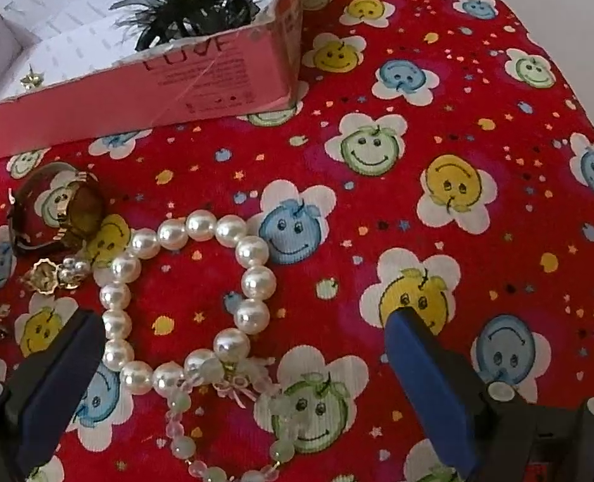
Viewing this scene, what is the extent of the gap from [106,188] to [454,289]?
0.560 ft

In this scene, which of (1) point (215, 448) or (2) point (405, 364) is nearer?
(2) point (405, 364)

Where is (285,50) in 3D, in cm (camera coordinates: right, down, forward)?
(-0.3, -9.0, 16.9)

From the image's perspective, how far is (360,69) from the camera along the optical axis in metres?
0.200

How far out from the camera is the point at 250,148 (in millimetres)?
182

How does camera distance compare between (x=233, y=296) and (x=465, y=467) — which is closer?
(x=465, y=467)

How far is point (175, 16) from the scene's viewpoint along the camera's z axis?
0.620ft

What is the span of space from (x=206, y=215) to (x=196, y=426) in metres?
0.085

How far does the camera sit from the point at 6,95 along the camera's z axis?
9.51 inches

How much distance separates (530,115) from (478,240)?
0.085 metres

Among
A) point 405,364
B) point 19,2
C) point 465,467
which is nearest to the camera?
point 465,467

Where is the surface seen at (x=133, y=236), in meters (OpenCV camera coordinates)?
(-0.075, -0.001, 0.168)

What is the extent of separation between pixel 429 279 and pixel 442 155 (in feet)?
0.197

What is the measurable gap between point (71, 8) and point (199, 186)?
255 mm

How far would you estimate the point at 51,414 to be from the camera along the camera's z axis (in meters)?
0.068

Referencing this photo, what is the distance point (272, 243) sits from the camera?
0.160 meters

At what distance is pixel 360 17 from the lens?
0.734ft

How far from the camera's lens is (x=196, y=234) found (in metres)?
0.158

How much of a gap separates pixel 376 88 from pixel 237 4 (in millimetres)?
92

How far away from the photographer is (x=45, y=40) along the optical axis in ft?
0.921

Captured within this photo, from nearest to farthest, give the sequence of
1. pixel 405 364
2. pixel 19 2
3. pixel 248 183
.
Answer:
pixel 405 364
pixel 248 183
pixel 19 2

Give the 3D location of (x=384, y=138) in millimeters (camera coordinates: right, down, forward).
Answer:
(41, -47, 174)

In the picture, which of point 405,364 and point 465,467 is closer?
point 465,467
